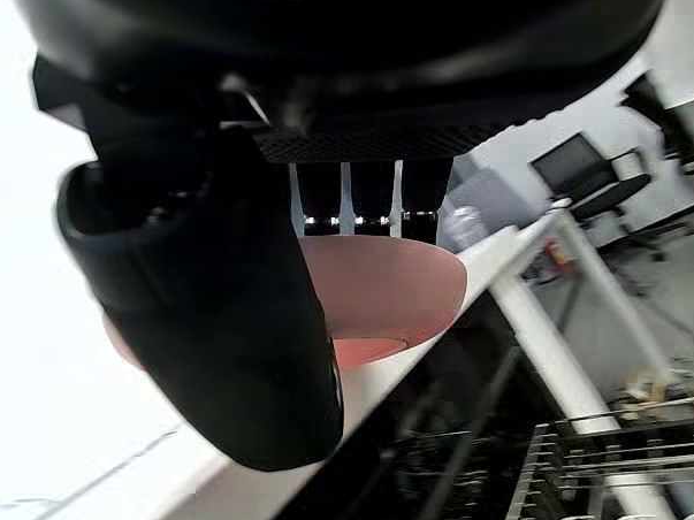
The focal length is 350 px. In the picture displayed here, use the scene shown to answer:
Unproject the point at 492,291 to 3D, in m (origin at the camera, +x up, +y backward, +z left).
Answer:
(-0.048, -0.525, -0.219)

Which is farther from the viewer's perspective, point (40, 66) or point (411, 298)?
point (411, 298)

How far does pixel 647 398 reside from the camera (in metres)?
1.05

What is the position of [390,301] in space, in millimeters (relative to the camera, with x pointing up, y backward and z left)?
(-13, -106, -13)

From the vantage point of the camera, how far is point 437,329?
12.0 cm

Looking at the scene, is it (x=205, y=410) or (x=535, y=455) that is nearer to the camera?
(x=205, y=410)

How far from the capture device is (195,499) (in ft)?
0.57

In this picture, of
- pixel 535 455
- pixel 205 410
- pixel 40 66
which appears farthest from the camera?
pixel 535 455

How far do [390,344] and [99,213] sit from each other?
0.465 ft

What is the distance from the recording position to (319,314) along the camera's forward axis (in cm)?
7.2

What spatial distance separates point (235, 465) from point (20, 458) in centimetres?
58.1

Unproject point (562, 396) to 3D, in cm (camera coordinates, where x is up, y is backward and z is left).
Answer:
(-20.8, -52.7, -32.7)

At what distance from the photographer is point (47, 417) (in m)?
0.56

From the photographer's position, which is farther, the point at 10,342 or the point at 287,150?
the point at 10,342

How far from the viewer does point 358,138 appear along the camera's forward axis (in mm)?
70

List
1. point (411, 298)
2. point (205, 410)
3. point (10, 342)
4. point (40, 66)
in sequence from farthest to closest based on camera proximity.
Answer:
point (10, 342) > point (411, 298) > point (205, 410) > point (40, 66)

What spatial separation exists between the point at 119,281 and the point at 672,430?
0.53 m

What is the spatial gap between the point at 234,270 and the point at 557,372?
634 mm

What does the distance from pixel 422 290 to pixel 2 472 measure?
2.386 ft

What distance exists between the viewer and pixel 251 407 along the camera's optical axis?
0.220 ft

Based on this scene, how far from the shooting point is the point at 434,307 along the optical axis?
0.376 ft

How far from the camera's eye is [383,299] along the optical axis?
0.345 ft

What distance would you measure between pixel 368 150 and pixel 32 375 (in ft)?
2.47
